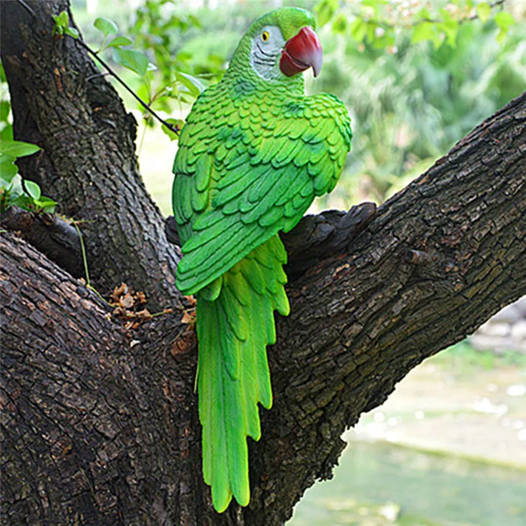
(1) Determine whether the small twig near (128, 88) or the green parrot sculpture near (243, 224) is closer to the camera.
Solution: the green parrot sculpture
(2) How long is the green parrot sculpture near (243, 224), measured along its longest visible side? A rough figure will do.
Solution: 33 centimetres
